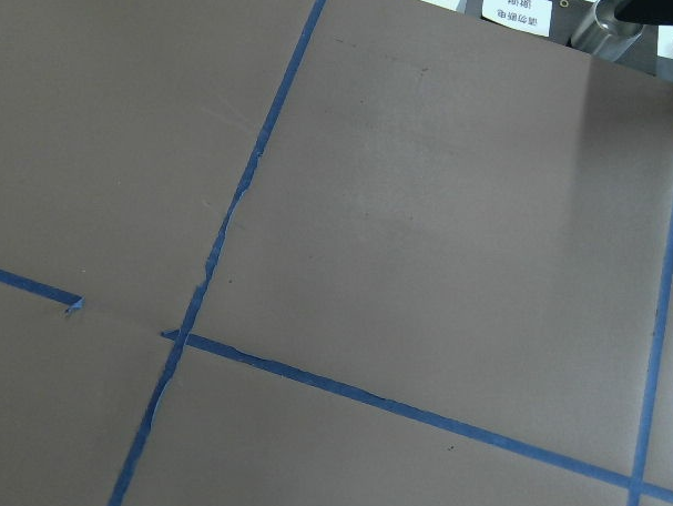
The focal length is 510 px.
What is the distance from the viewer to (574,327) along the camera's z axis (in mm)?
458

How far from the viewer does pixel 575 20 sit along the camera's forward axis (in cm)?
58.2

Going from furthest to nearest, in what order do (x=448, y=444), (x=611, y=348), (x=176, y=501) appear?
(x=611, y=348)
(x=448, y=444)
(x=176, y=501)

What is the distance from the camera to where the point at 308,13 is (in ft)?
1.71

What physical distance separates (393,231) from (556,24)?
0.33m

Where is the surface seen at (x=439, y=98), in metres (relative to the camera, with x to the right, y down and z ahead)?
(0.102, -0.153, 0.508)

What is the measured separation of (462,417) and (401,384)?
0.189 feet

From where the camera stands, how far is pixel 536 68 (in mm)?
524

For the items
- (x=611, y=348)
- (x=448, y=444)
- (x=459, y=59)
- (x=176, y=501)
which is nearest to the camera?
(x=176, y=501)

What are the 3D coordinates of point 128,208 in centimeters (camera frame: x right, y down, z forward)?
(-18.5, -4.0, 45.5)

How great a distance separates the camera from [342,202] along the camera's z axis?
0.47m

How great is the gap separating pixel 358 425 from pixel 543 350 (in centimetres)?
17.6

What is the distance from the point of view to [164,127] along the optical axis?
478 mm

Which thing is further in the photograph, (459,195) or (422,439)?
(459,195)

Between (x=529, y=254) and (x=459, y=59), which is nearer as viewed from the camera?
(x=529, y=254)

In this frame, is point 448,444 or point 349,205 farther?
point 349,205

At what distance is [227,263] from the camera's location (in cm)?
44.9

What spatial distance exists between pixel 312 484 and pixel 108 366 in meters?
0.19

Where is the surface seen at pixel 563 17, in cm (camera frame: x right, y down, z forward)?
(25.8, -26.8, 58.2)

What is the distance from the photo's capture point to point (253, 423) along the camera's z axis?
415 millimetres

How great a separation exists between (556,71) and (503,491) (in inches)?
15.91

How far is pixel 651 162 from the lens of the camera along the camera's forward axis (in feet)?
1.66

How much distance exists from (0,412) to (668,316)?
1.891 ft
